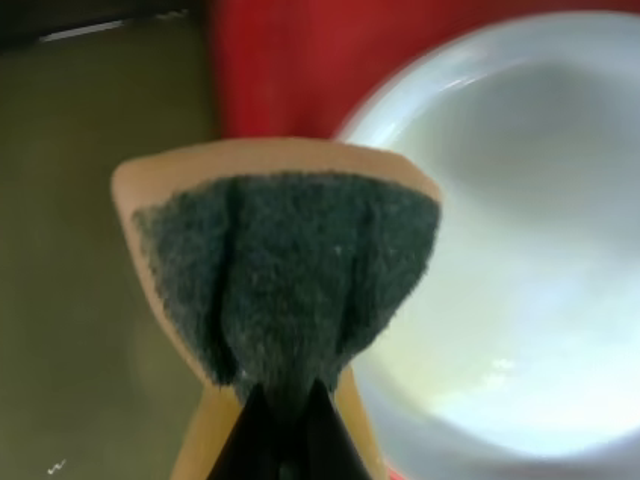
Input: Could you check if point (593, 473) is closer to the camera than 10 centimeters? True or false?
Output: False
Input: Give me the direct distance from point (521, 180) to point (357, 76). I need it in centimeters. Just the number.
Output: 7.6
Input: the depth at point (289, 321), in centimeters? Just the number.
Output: 8.7
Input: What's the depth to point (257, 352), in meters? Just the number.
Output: 0.086
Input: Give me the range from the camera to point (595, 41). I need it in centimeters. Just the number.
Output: 18.2
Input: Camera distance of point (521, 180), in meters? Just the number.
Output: 0.195
